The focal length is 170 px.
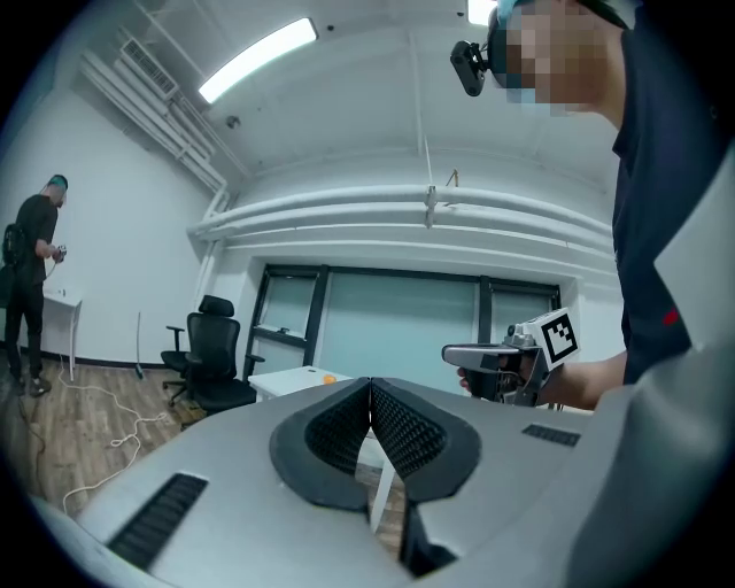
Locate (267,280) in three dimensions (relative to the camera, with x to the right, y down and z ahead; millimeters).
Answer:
(-1393, -171, 2165)

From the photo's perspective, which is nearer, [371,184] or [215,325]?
[215,325]

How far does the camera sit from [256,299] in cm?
208.1

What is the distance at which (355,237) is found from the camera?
1650 mm

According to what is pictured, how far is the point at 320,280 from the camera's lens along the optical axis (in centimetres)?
192.2

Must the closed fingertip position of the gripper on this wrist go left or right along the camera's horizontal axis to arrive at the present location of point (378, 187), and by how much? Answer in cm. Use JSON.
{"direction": "right", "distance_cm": 5.4}

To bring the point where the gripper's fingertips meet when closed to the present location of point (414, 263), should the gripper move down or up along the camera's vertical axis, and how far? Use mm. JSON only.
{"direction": "up", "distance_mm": 329}

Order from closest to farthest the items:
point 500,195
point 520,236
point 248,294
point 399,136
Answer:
point 500,195
point 520,236
point 399,136
point 248,294

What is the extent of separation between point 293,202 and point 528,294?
240.4cm

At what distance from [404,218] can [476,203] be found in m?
0.527

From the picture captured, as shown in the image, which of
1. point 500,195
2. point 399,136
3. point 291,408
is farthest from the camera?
point 399,136

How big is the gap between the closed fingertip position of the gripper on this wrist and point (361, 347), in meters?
1.710

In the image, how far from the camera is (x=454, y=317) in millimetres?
1603

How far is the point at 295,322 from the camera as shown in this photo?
1.973m

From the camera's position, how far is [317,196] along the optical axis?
118.2 cm

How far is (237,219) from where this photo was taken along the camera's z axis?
1488mm

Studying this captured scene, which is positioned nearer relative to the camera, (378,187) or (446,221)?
(378,187)

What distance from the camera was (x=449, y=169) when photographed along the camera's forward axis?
157.9 centimetres

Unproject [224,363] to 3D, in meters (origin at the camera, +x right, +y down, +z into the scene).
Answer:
(-1.361, 0.662, 1.290)

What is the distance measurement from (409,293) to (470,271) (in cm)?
63.6

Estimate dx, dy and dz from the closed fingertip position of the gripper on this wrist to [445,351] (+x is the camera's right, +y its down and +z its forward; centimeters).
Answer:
(10.1, 3.1, 12.1)

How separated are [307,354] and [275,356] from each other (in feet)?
1.819

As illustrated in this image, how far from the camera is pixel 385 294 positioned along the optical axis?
5.965ft

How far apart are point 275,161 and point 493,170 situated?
117.00 inches

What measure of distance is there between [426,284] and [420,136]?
5.257 ft

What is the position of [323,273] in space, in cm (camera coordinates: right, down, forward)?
(-52.5, -22.2, 193.7)

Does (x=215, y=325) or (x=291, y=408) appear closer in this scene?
(x=291, y=408)
